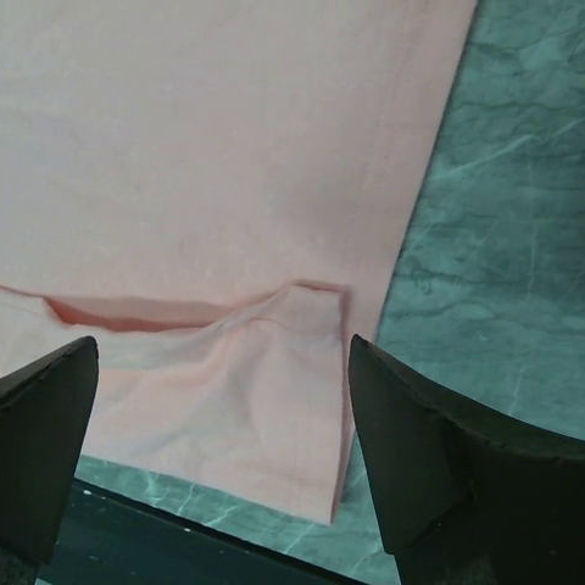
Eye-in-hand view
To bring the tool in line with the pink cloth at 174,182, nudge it left.
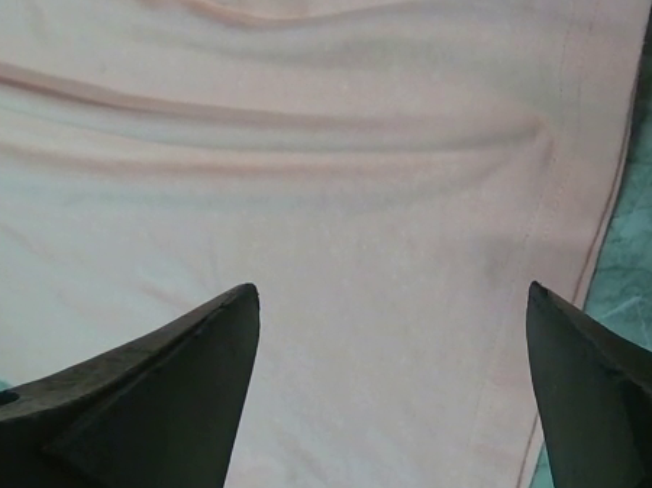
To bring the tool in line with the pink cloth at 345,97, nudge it left.
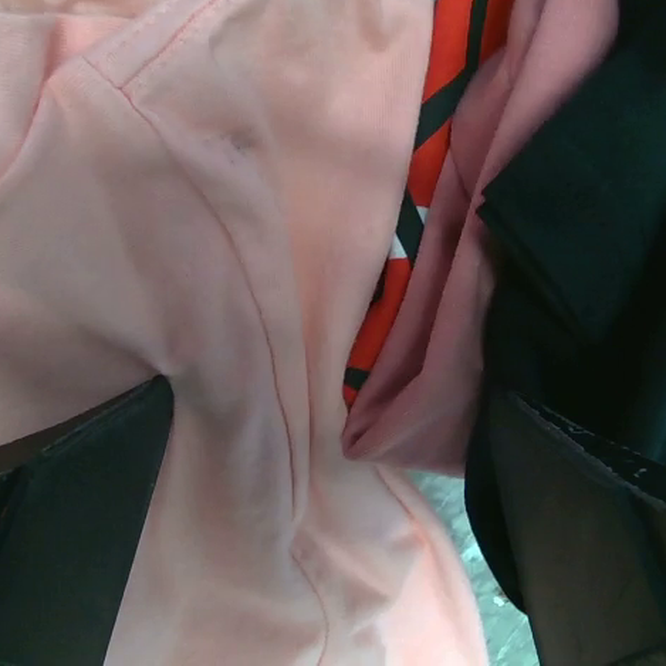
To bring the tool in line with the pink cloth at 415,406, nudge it right.
